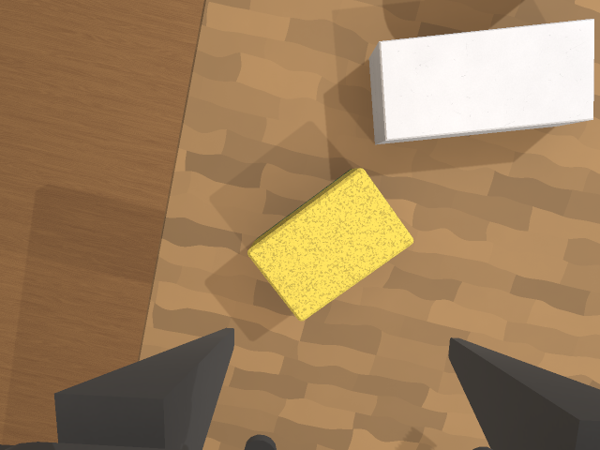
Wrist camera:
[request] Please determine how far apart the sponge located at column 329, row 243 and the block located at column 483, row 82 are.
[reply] about 0.132 meters
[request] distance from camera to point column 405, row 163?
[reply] about 0.261 meters
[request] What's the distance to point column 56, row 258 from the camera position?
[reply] about 1.134 meters
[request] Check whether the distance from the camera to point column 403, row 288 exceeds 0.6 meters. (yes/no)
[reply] no
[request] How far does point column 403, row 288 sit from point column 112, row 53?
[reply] about 1.120 meters
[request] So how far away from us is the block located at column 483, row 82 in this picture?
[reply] about 0.221 meters
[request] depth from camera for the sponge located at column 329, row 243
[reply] about 0.228 meters
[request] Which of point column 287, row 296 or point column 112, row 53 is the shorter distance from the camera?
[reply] point column 287, row 296
